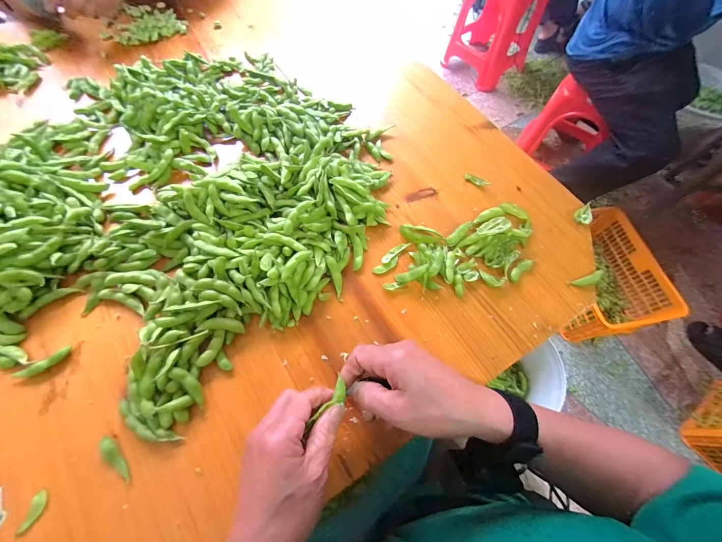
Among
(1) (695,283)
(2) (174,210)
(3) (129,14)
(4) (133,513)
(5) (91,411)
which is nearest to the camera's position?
(4) (133,513)

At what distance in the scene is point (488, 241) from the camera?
0.412m

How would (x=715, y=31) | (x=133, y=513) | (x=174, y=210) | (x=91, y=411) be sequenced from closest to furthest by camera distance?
(x=133, y=513), (x=91, y=411), (x=174, y=210), (x=715, y=31)

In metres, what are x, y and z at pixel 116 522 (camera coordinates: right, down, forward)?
(-0.225, 0.232, 0.282)

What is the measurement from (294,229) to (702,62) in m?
2.538

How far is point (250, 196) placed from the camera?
0.415 metres

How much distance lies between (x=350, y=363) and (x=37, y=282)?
14.83 inches

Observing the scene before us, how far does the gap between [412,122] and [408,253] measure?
0.895 ft

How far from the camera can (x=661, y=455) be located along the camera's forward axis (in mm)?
255

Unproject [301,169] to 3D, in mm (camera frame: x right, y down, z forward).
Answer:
(-83, -142, 427)

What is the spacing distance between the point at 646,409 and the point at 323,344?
1323 millimetres

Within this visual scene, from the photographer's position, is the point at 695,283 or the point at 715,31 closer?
the point at 695,283

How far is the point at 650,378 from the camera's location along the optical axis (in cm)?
111.7

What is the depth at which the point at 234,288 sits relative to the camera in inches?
13.88

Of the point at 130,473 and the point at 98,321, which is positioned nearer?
the point at 130,473

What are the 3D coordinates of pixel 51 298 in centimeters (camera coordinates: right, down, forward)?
(-37.3, 3.3, 36.8)

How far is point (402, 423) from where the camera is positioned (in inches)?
9.78

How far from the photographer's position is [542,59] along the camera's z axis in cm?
208.7

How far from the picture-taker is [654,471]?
24.5 centimetres

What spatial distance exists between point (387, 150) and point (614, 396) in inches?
48.43

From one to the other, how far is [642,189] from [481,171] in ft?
4.787

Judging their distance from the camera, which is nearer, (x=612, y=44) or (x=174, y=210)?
(x=174, y=210)

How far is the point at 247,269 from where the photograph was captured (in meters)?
0.354
